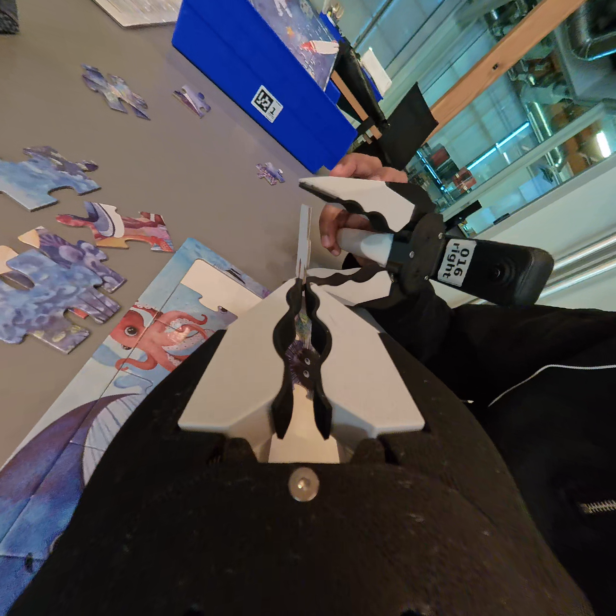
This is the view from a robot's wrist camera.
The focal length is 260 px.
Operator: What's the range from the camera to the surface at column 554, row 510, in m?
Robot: 0.211 meters, roughly.
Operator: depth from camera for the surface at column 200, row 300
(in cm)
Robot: It's roughly 18.6 centimeters from the lens.
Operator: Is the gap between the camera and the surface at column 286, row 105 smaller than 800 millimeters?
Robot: Yes
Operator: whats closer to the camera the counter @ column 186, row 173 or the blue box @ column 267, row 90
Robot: Closer: the counter
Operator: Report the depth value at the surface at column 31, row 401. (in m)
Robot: 0.107 meters from the camera.
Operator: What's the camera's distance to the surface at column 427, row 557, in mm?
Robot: Approximately 41 millimeters.
